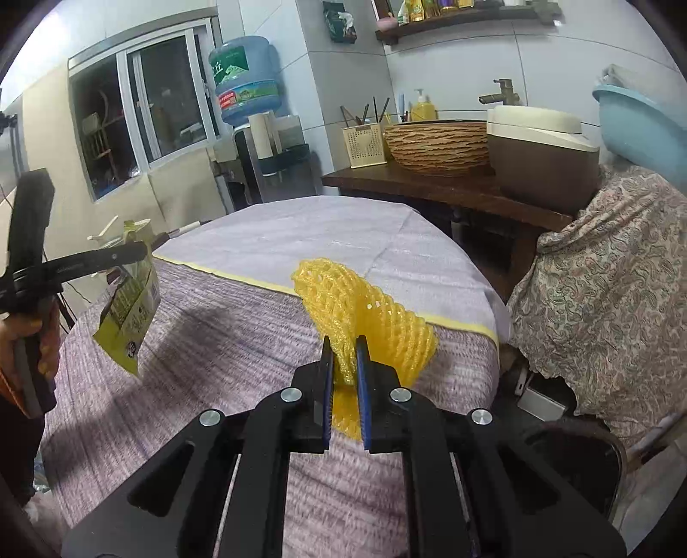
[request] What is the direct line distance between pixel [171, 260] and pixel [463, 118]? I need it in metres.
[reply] About 1.05 m.
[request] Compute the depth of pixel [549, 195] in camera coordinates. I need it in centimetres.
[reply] About 35 cm.
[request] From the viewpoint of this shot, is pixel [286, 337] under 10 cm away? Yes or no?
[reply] No.
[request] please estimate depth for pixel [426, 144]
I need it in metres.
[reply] About 0.56 m.
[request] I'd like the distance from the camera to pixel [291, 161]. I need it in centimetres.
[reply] About 89 cm.
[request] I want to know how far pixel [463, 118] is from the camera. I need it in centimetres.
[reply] About 79 cm.
